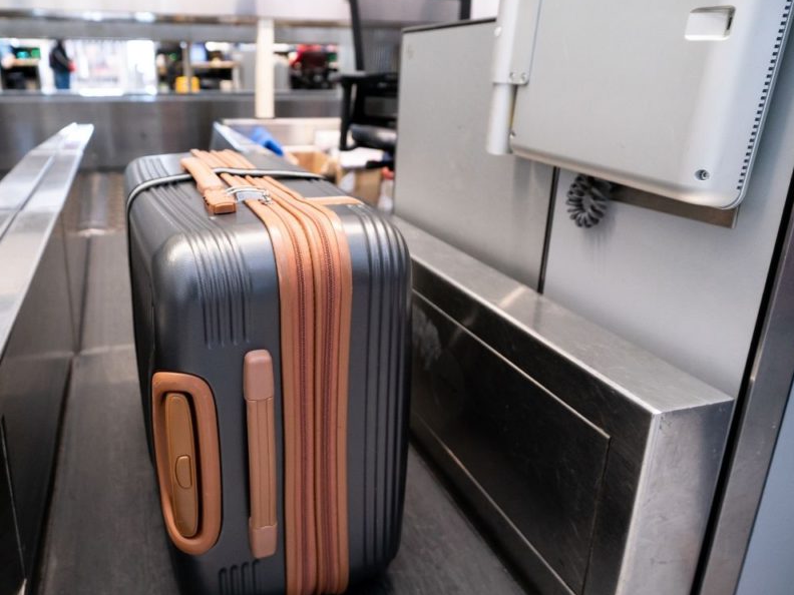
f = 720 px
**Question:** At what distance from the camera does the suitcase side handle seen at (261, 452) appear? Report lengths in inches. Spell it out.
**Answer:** thirty inches

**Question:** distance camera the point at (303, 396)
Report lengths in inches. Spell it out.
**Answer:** thirty-one inches

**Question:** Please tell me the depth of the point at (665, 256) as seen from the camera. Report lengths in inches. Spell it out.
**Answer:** thirty-three inches

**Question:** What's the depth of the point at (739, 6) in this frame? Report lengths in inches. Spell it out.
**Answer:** twenty-seven inches

